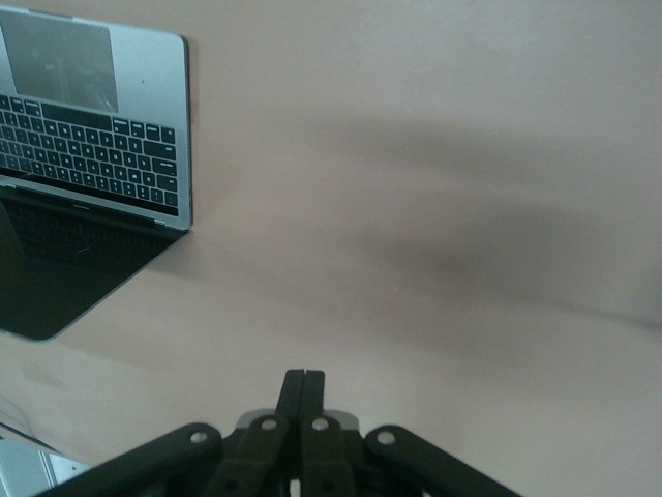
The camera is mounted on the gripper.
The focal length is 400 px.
* **camera-to-point at 82,287 distance:** 37.0 centimeters
* **measured depth of the point at 521,285:** 41.9 centimeters
* **the point at 196,16 → the point at 131,259 length:** 25.3 centimeters
